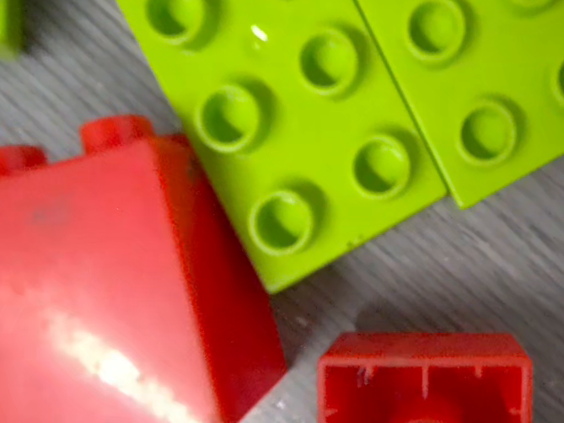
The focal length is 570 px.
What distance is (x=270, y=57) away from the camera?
89 mm

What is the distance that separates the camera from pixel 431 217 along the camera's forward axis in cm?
10.1

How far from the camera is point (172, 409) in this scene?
0.269 feet

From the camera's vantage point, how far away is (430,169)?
0.084m

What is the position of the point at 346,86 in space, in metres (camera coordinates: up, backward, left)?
(0.017, -0.083, -0.010)

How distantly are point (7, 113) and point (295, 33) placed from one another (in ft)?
0.197

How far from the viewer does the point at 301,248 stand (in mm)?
85

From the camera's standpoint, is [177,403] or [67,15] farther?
[67,15]

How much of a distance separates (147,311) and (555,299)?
0.220 ft

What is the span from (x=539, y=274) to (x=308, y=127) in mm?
48

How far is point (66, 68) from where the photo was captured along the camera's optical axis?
11.9 centimetres

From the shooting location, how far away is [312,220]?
0.084m

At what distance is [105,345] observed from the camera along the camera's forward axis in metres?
0.084

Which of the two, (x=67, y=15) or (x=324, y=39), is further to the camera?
(x=67, y=15)

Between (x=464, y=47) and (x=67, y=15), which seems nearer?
(x=464, y=47)

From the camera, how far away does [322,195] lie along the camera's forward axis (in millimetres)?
87

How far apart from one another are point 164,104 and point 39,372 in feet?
0.157

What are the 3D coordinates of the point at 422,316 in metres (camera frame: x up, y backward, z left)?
(-0.018, -0.101, -0.026)

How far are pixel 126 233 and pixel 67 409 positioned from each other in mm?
24

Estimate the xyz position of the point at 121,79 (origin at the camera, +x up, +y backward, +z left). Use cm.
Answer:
(2.2, -11.6, 2.6)

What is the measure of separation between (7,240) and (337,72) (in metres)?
0.048
